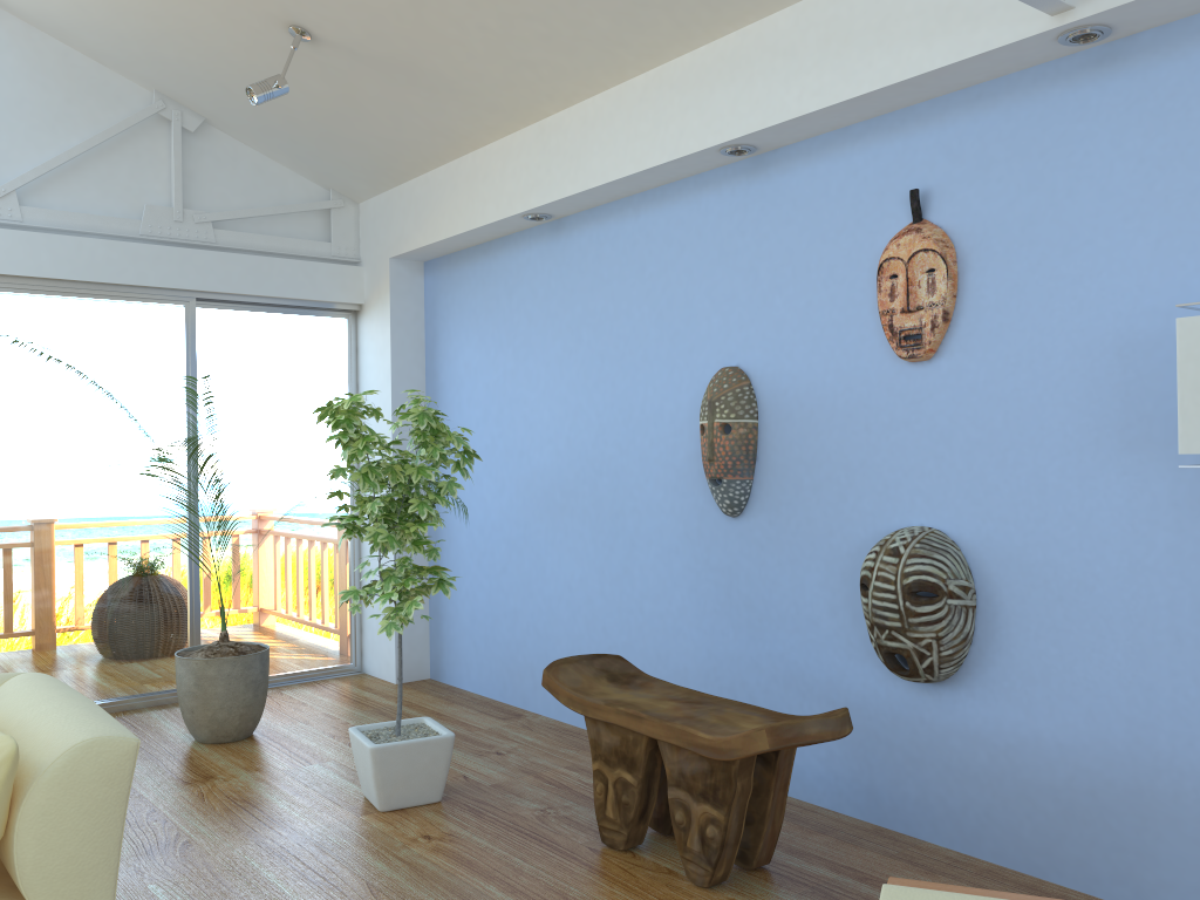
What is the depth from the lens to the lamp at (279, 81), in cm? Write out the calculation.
Edges: (308, 32), (255, 105)
Real size across the view: about 36.1 cm
Size in pixels = sqrt((308 - 255)^2 + (105 - 32)^2) = 90 px
Focal length: about 1040 px
Depth = focal length * real size / size in pixels = 1040 * 36.1 / 90 = 417.2 cm
